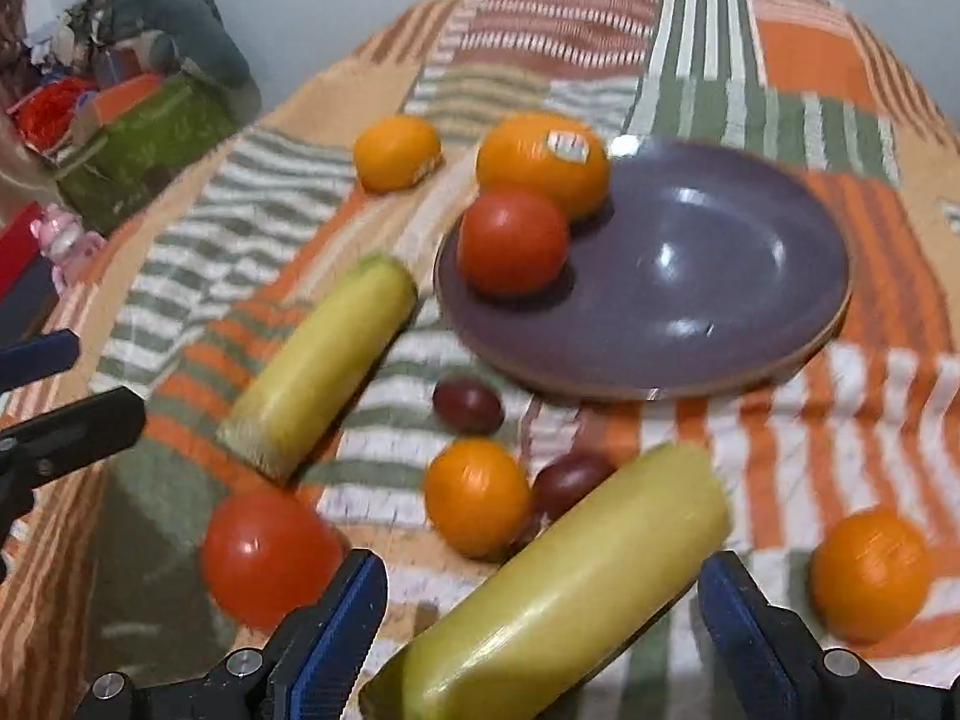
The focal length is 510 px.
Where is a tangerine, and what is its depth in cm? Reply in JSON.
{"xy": [478, 494], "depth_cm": 14.1}
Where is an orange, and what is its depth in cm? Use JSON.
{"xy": [874, 561], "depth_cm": 11.0}
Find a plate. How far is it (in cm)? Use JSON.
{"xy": [709, 280], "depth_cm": 21.4}
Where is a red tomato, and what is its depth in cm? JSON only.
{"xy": [270, 554], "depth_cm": 13.0}
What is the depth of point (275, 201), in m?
0.305
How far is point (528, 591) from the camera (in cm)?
11.8
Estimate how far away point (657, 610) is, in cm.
12.8
